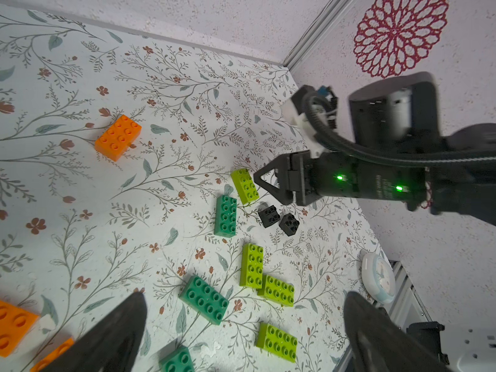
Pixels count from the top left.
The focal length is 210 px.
Query: Were the lime brick seen at [276, 341] and the orange lego brick seen at [114, 141] swapped, would the camera then see the orange lego brick seen at [114, 141] to the right or left of the lime brick seen at [276, 341]?
Result: right
Query: Suppose the camera faces due south. Is the orange lego brick seen at [114, 141] on the east or west side of the lime brick seen at [276, 341]?
Result: east
